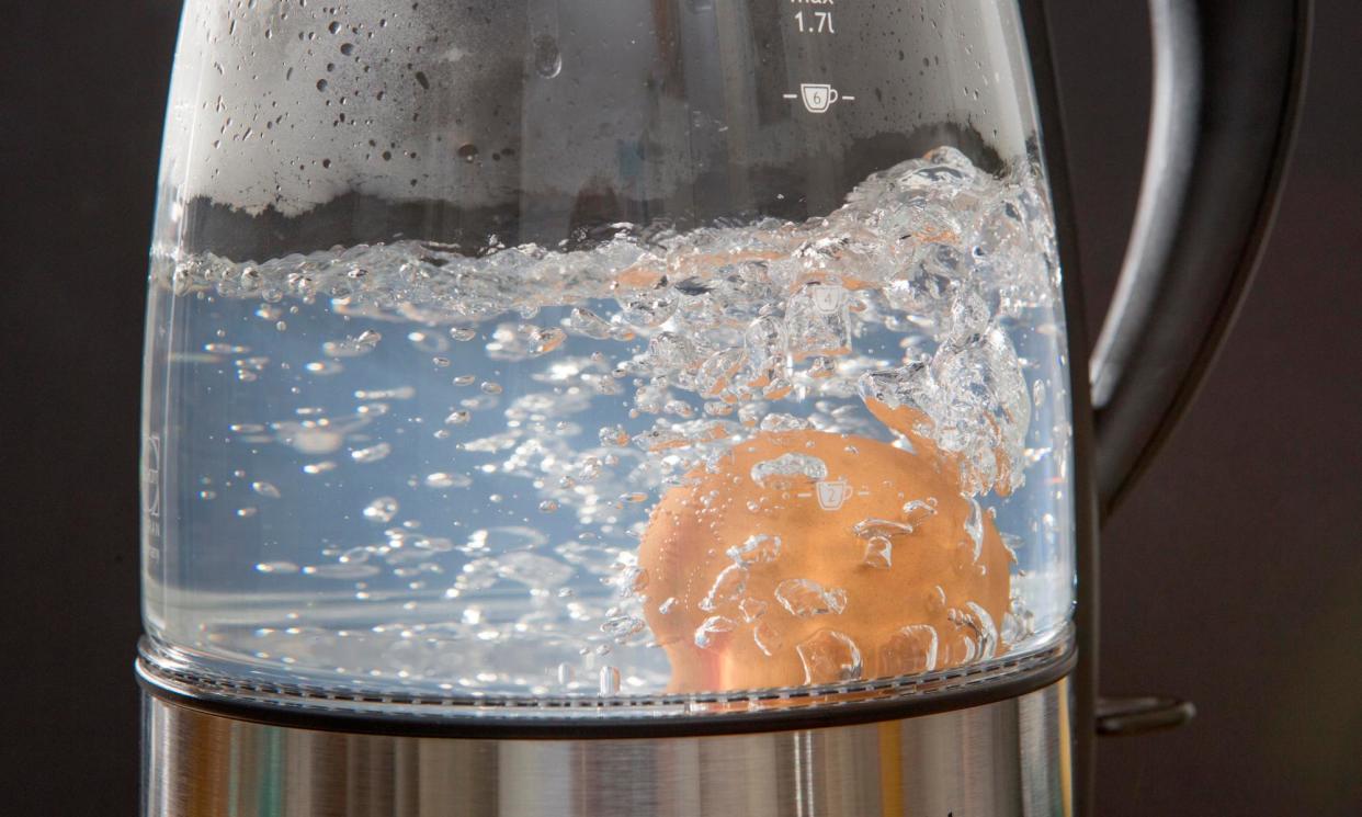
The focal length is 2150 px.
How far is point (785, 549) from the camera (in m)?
0.32
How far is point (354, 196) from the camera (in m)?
0.33
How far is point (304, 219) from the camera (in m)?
0.33
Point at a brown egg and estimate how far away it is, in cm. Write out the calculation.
Pixel: (821, 567)
Edges: (650, 572), (1007, 558)
Span in the image = sqrt((1007 - 650)^2 + (572 - 558)^2) = 357 px
Physical span ≈ 5.3 cm
Depth = focal length * physical span / span in the image = 2150 * 5.3 / 357 = 31.9 cm
